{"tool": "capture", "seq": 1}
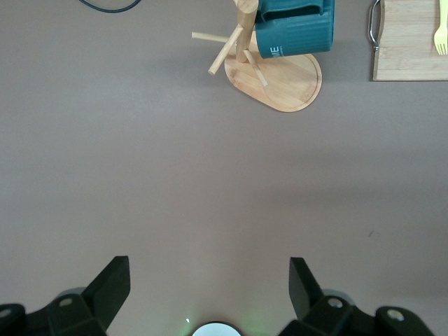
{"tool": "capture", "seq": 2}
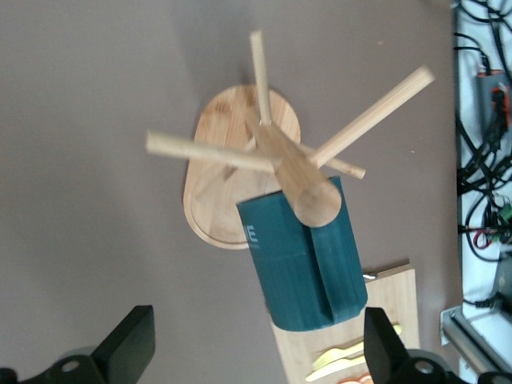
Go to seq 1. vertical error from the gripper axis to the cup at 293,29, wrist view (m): 0.229 up
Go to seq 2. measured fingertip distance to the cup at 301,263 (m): 0.068
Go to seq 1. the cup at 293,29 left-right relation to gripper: right
